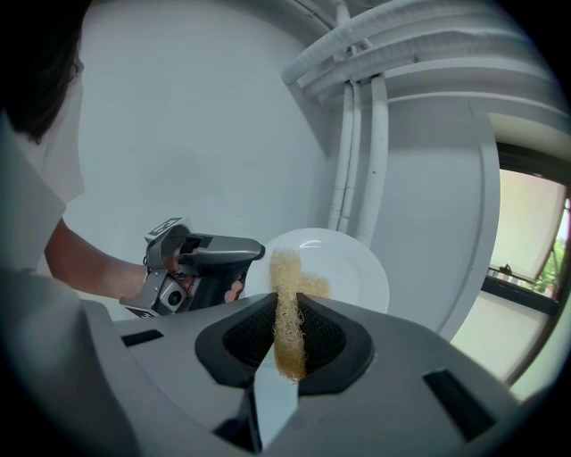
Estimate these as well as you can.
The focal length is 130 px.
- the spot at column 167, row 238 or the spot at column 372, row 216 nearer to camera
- the spot at column 167, row 238
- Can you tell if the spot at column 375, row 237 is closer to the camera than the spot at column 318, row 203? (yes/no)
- yes
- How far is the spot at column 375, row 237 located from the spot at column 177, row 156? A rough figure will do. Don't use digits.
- one thousand one hundred twenty-four millimetres
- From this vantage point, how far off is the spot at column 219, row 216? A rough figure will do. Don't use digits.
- six hundred fifty-five millimetres
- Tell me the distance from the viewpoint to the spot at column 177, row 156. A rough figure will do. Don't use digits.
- four hundred seventy-two millimetres
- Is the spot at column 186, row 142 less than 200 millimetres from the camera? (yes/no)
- no
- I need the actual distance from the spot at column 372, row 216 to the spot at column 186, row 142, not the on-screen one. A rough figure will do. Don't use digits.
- nine hundred thirty-three millimetres
